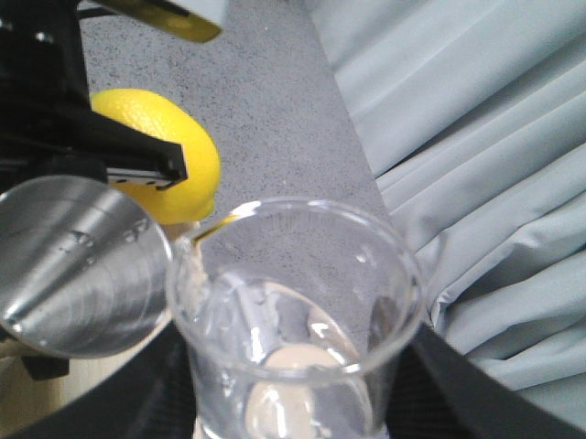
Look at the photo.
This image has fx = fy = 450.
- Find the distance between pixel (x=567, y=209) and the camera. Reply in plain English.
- It's about 432 mm away.
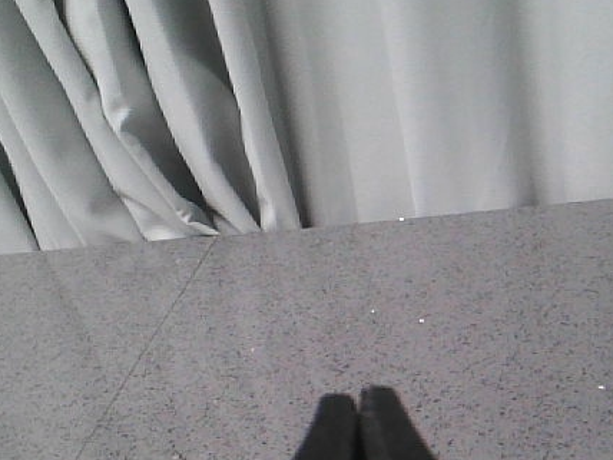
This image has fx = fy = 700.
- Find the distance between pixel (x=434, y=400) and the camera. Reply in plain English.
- It's about 433 mm away.
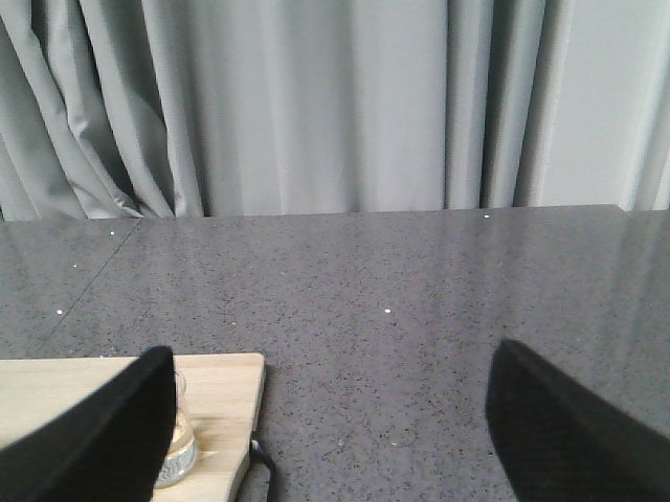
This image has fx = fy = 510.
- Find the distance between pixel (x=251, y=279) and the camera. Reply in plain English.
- It's about 581 mm away.
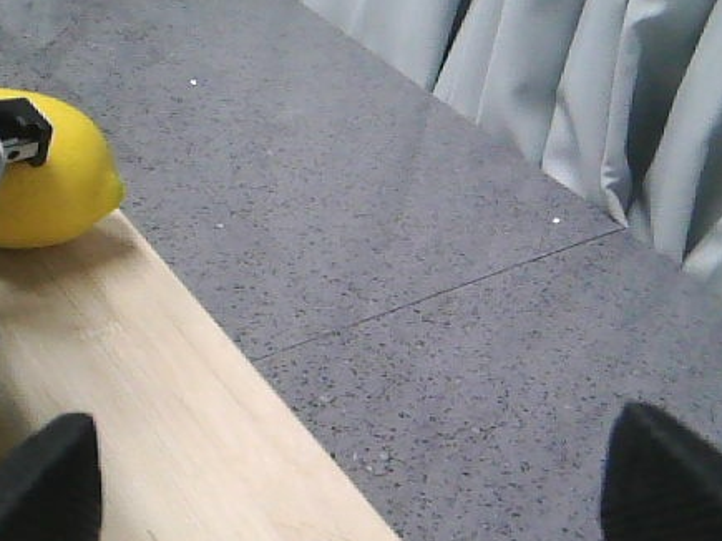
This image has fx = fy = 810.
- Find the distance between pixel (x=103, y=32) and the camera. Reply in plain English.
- It's about 593 mm away.
